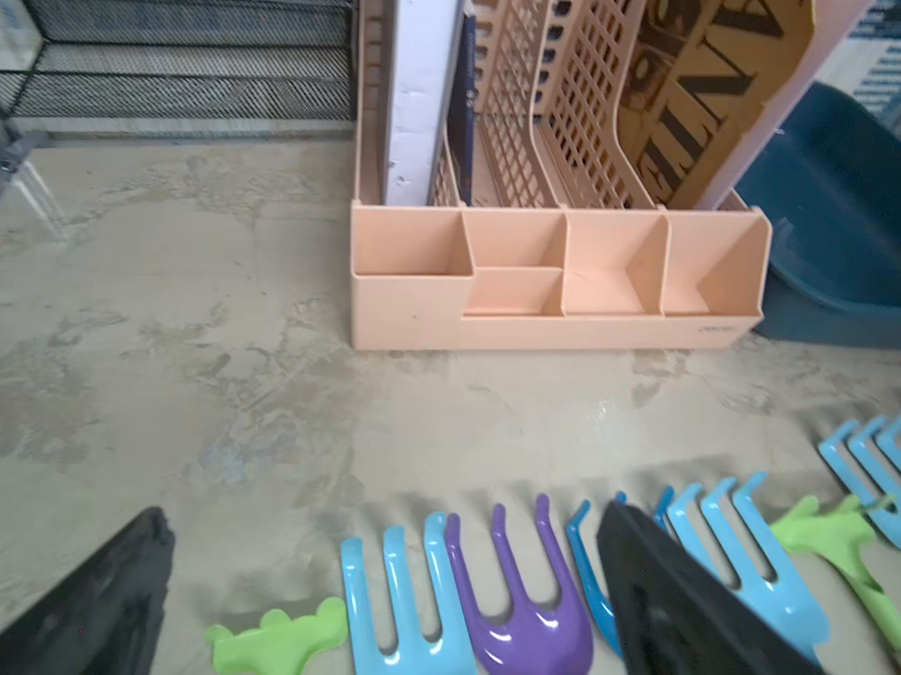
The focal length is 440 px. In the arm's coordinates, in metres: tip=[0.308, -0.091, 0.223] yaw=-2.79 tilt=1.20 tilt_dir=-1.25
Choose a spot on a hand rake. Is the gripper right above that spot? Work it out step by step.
Hand rake: at (423, 662)
Going straight down, the gripper lands at: (368, 634)
Offset right in the picture ≈ 0.030 m
Offset up in the picture ≈ -0.011 m
Picture right, in the arm's axes = (cos(yaw), sin(yaw)) = (cos(-2.79), sin(-2.79)) = (-0.939, -0.344)
Picture up, in the arm's axes = (-sin(yaw), cos(yaw)) = (0.344, -0.939)
Move = offset right × picture right + offset up × picture up = 0.030 × (-0.939, -0.344) + (-0.011) × (0.344, -0.939) = (-0.032, 0.000) m
Goal = tip + move = (0.308, -0.091) + (-0.032, 0.000) = (0.276, -0.091) m
Length of the move = √((-0.032)² + 0.000²) = 0.032 m
Lined up (within 0.02 m)? 0.032 ≥ 0.02, so no
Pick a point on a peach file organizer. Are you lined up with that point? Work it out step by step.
Peach file organizer: at (559, 219)
Going straight down, the gripper lands at: (368, 634)
Offset right in the picture ≈ 0.135 m
Offset up in the picture ≈ 0.228 m
Picture right, in the arm's axes = (cos(yaw), sin(yaw)) = (cos(-2.79), sin(-2.79)) = (-0.939, -0.344)
Picture up, in the arm's axes = (-sin(yaw), cos(yaw)) = (0.344, -0.939)
Move = offset right × picture right + offset up × picture up = 0.135 × (-0.939, -0.344) + 0.228 × (0.344, -0.939) = (-0.048, -0.261) m
Goal = tip + move = (0.308, -0.091) + (-0.048, -0.261) = (0.260, -0.352) m
Length of the move = √((-0.048)² + (-0.261)²) = 0.265 m
Lined up (within 0.02 m)? 0.265 ≥ 0.02, so no
